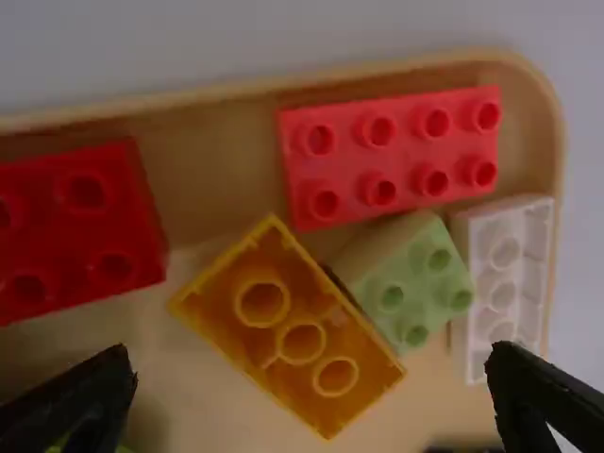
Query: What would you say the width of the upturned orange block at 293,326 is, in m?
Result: About 0.032 m across.
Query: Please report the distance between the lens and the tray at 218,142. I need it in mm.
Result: About 97 mm from the camera.
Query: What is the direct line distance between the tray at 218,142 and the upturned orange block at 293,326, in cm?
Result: About 5.2 cm apart.
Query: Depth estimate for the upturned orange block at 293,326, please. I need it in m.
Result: The camera is 0.094 m from the upturned orange block at 293,326.
